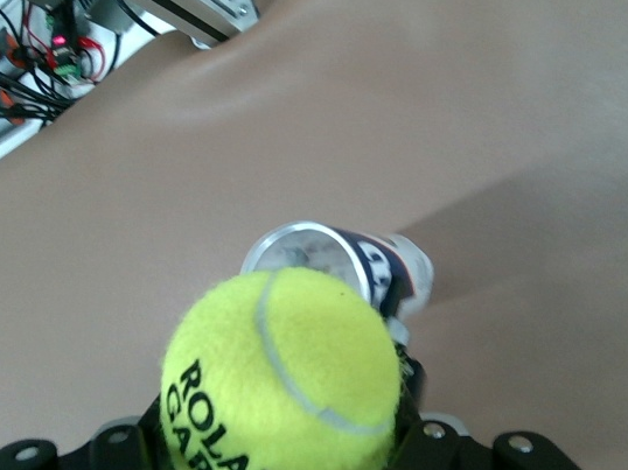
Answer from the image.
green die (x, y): no green die in view
the ball @ [280, 390] depth value: 10cm
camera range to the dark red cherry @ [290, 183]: not in view
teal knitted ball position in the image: no teal knitted ball visible
